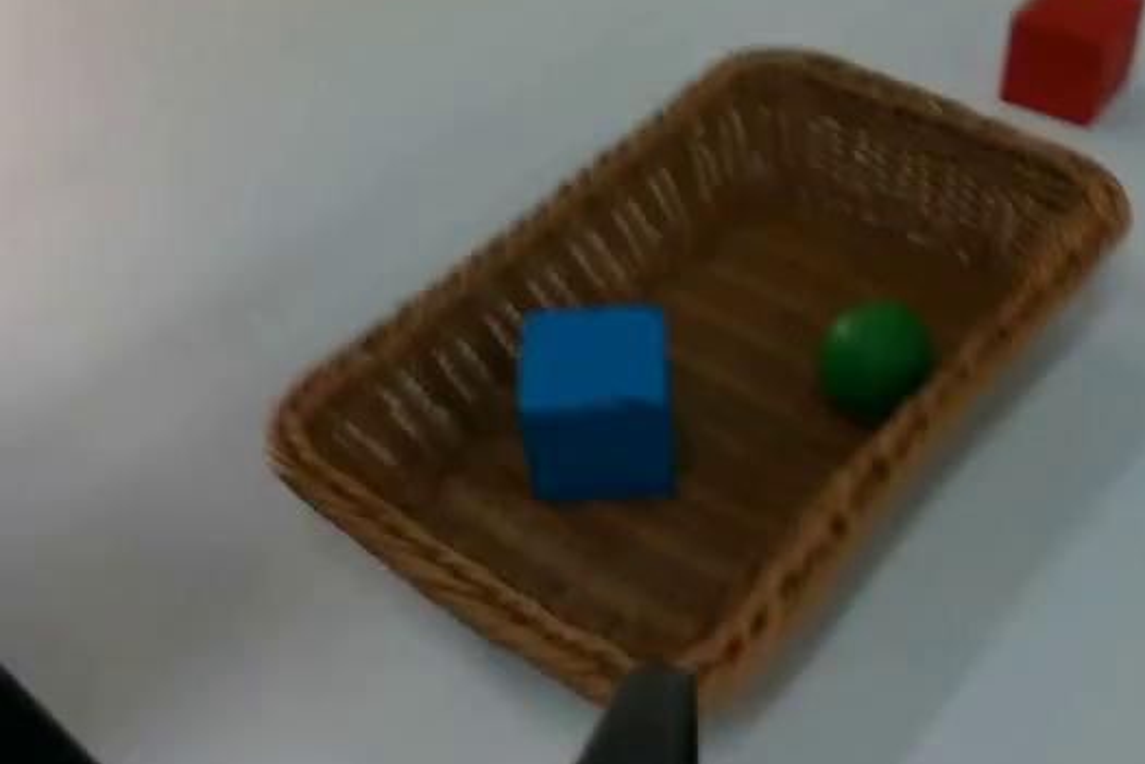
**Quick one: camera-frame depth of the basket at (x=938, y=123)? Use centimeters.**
Looks like 54.4 cm.

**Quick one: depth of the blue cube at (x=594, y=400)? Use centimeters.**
Looks like 44.0 cm.

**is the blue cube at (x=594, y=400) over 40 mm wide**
Yes

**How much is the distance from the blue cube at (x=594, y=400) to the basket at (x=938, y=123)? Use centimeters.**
It comes to 20.3 cm.

